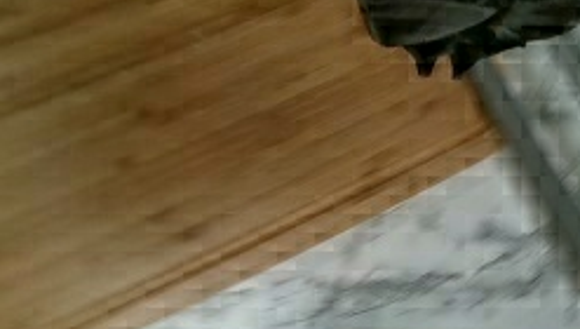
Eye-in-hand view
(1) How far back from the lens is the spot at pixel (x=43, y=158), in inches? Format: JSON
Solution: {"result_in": 15.6}
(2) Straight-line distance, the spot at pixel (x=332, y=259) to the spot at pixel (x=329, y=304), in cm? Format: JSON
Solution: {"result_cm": 2.6}
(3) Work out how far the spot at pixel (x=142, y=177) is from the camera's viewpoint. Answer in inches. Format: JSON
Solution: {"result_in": 15.9}
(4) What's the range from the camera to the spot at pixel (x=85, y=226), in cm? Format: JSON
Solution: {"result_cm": 39.5}
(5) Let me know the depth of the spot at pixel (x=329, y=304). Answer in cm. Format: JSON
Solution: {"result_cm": 42.8}
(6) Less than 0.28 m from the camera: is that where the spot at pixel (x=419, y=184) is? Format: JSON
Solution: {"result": false}
